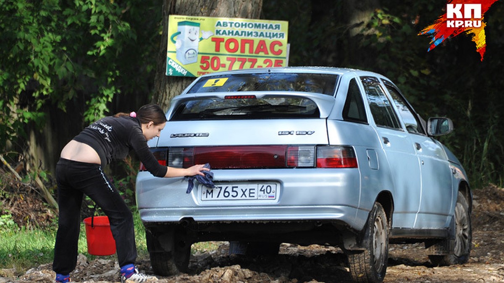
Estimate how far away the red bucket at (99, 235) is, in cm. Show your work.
Edge pixels: (96, 216), (102, 255)
Actual size ≈ 37.6 cm
Size in the image = sqrt((102 - 96)^2 + (255 - 216)^2) = 39 px
Focal length ≈ 1760 px
Distance = focal length * actual size / size in the image = 1760 * 37.6 / 39 = 1696.8 cm
